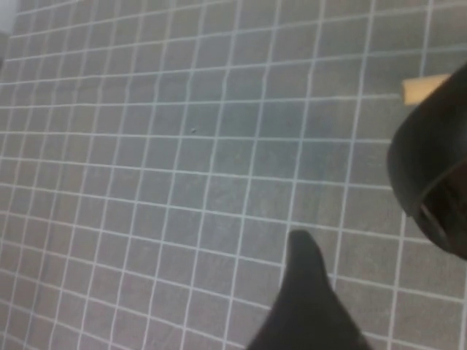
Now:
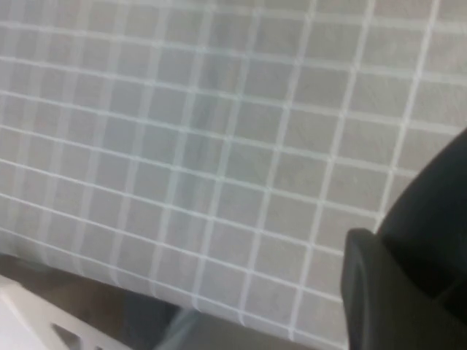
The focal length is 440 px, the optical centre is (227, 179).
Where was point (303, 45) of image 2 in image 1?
[400, 271]
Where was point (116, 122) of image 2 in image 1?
[198, 340]
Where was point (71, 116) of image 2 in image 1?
[153, 328]
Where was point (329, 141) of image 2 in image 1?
out of view
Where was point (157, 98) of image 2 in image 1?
[240, 317]
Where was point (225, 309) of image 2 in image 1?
out of view
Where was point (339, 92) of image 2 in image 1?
[451, 330]
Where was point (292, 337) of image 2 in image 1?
out of view
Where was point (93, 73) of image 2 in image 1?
[176, 284]
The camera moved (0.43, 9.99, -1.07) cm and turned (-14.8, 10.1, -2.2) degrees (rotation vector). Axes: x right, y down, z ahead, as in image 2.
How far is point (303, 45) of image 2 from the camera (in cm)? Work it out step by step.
Match in image 1: (400, 271)
Lens distortion: small
Corrected for the turn = (400, 271) rotated by (14.8, -10.1, 2.2) degrees = (311, 159)
Parallax in y = 159 - 45 = 114 px
Pixels from centre = 159 - 179 = -20 px
Depth = (focal length * move down - pixels from centre * move ahead) / parallax = (440 * 9.99 - (-20) * (-1.07)) / 114 = (4395.6 - 21.4) / 114 = 4374.2 / 114 = 38.4 cm
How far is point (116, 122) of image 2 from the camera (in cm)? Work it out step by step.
Match in image 1: (198, 340)
Lens distortion: small
Corrected for the turn = (198, 340) rotated by (14.8, -10.1, 2.2) degrees = (118, 220)
Parallax in y = 220 - 122 = 98 px
Pixels from centre = 220 - 179 = 41 px
Depth = (focal length * move down - pixels from centre * move ahead) / parallax = (440 * 9.99 - 41 * (-1.07)) / 98 = (4395.6 - (-43.87)) / 98 = 4439.47 / 98 = 45.3 cm
